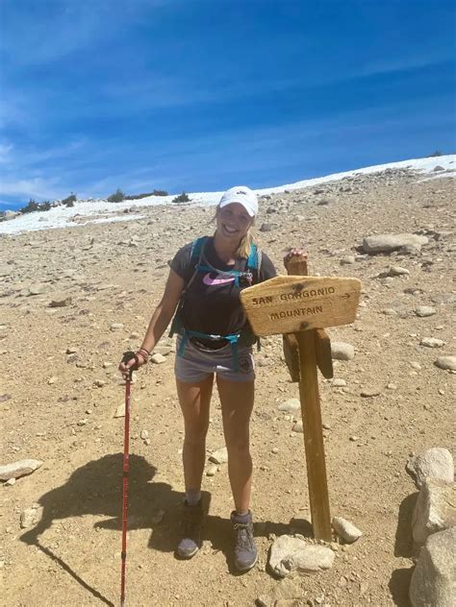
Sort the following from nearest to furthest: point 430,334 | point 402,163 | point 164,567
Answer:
point 164,567 < point 430,334 < point 402,163

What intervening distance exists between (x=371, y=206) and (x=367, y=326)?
8.60 metres

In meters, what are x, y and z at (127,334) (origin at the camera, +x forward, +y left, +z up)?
(7.39, 1.57, -0.49)

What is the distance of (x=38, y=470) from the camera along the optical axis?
4.62 m

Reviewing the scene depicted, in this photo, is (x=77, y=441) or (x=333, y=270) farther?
(x=333, y=270)

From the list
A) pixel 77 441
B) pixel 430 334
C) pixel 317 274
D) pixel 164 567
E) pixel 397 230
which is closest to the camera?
pixel 164 567

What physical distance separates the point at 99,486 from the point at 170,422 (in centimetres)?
106

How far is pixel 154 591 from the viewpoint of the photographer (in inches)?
128

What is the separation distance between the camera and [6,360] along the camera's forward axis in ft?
23.4

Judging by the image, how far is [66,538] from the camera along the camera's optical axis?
12.3 feet

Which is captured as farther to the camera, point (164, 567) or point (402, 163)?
point (402, 163)

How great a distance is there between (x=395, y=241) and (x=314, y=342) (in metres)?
7.32

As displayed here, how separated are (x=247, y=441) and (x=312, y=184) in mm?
27415

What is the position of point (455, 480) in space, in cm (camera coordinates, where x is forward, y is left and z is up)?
(373, -179, -140)

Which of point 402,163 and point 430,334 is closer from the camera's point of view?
point 430,334

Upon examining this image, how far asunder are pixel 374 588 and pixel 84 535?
7.26 ft

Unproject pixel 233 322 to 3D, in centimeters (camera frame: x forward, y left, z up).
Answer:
(312, -3, -12)

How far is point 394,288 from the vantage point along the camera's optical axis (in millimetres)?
7824

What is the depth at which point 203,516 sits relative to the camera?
3.71 metres

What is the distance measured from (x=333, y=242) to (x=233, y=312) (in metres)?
8.59

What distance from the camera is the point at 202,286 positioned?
10.0 feet

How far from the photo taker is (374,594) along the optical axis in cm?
298

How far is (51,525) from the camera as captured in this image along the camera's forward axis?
153 inches
